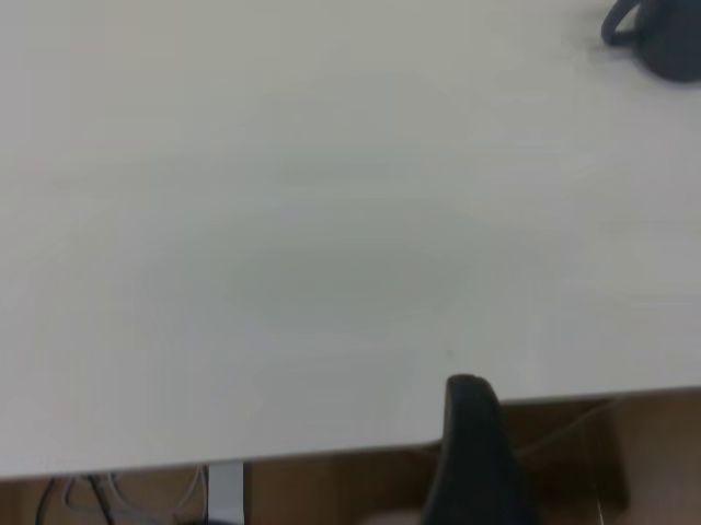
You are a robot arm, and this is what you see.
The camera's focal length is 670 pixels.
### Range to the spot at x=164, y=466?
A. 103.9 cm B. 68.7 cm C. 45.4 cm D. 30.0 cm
C. 45.4 cm

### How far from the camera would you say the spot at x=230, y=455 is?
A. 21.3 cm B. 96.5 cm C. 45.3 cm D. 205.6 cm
C. 45.3 cm

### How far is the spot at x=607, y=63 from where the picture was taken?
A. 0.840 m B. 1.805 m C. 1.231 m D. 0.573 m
D. 0.573 m

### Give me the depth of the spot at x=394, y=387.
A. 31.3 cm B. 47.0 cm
B. 47.0 cm

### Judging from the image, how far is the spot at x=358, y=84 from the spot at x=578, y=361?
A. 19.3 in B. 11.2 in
B. 11.2 in

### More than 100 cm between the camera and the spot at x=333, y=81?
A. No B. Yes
A. No

